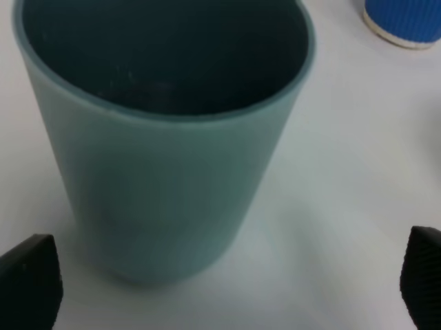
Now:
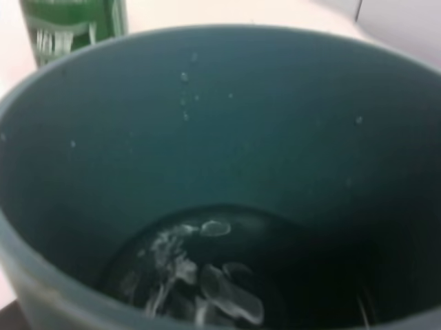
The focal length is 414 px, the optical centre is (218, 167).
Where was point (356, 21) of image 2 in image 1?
out of view
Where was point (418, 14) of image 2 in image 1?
out of view
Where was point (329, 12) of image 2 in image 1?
out of view
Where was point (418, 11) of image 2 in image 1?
out of view
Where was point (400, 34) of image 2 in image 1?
out of view
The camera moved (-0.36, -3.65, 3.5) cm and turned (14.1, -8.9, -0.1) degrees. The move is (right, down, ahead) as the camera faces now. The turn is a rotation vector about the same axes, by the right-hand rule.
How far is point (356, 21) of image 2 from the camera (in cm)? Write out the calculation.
In image 1: out of view, so can't triangulate
Depth by eye ≈ 56.4 cm
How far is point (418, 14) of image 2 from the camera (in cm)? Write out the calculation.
In image 1: out of view, so can't triangulate
Depth by eye ≈ 49.6 cm
